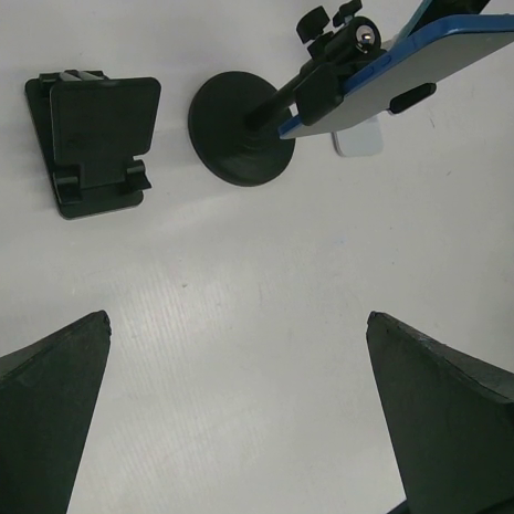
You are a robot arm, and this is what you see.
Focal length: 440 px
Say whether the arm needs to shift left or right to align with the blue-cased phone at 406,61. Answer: right
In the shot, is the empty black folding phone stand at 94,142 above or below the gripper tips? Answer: above
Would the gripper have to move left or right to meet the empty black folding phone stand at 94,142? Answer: left
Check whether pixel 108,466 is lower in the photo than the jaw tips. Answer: yes
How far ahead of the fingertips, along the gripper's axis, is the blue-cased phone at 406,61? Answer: approximately 13.0 cm
